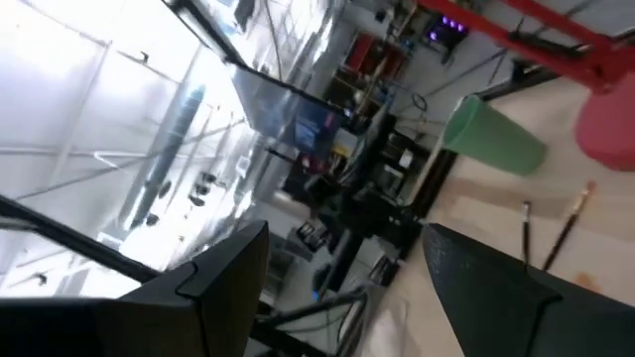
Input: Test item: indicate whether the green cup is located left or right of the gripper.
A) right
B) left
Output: A
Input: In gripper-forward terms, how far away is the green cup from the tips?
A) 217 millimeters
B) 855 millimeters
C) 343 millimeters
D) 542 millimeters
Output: C
